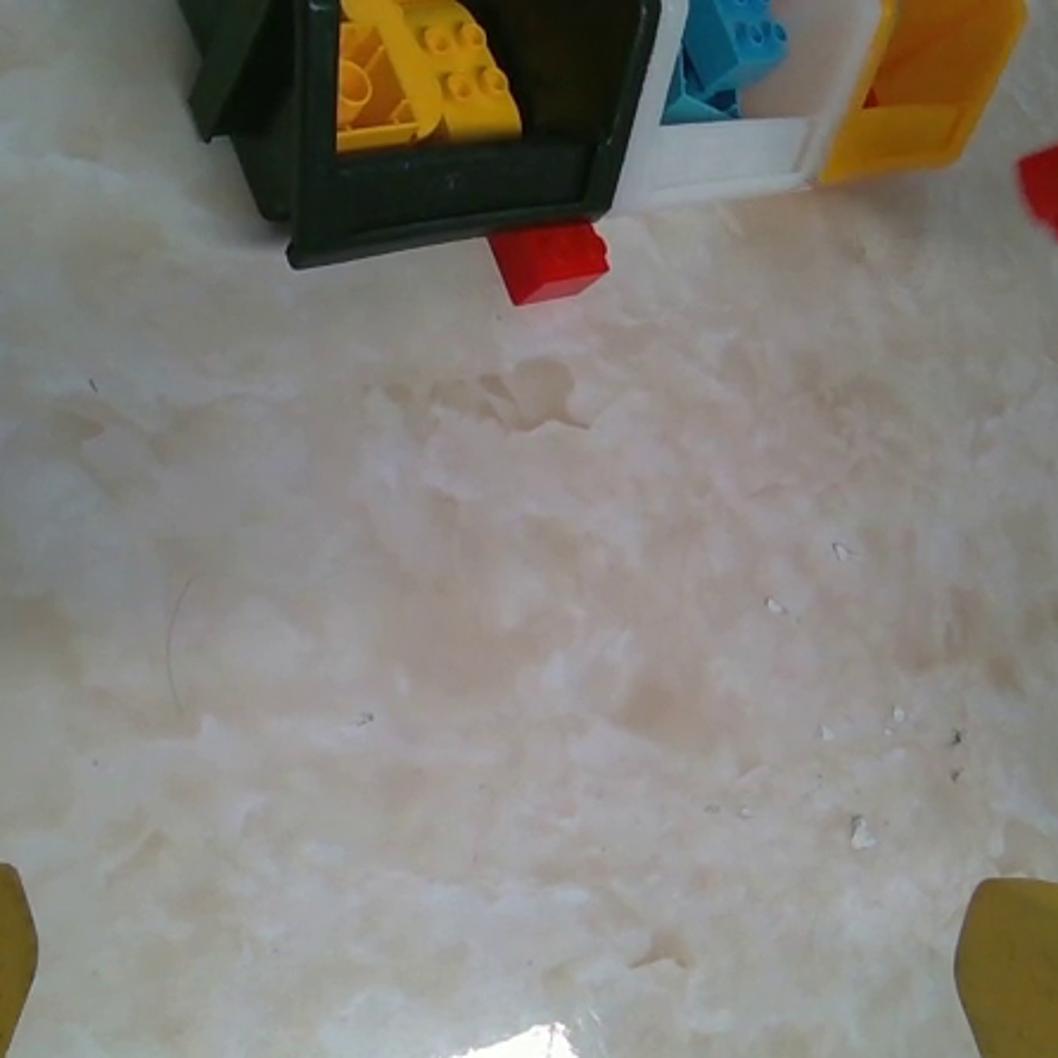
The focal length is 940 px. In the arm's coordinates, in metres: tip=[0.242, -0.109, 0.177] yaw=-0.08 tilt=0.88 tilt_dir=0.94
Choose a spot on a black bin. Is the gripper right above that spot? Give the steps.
Black bin: at (459, 179)
Going straight down, the gripper lands at: (135, 864)
Gap right in the picture ≈ 0.059 m
Gap up in the picture ≈ 0.190 m
Picture right, in the arm's axes = (cos(yaw), sin(yaw)) = (cos(-0.08), sin(-0.08)) = (0.997, -0.080)
Picture up, in the arm's axes = (-sin(yaw), cos(yaw)) = (0.080, 0.997)
Move = gap right × picture right + gap up × picture up = 0.059 × (0.997, -0.080) + 0.190 × (0.080, 0.997) = (0.074, 0.185) m
Goal = tip + move = (0.242, -0.109) + (0.074, 0.185) = (0.316, 0.076) m
Distance to move = √(0.074² + 0.185²) = 0.199 m
Lined up (within 0.02 m)? 0.199 ≥ 0.02, so no
